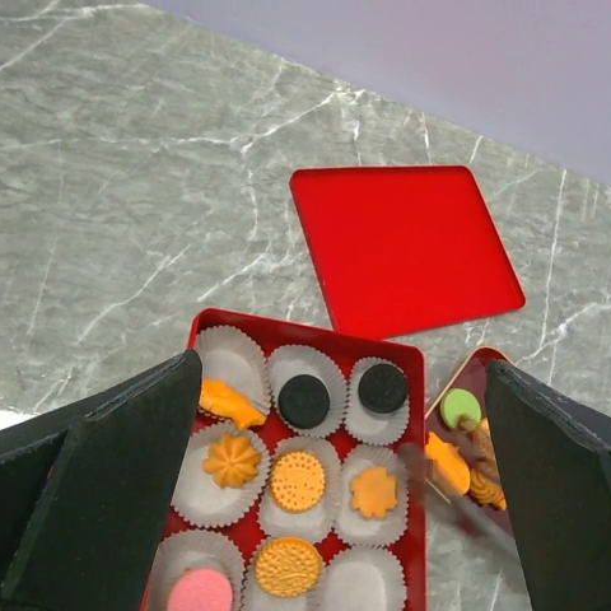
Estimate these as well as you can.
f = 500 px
Which side edge, left or right, would the pink disc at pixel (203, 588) leave the frame through if it took the longest horizontal path out? Right
With the picture turned half a revolution, where would the orange round cookie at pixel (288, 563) lie relative to the gripper, right or left? Right
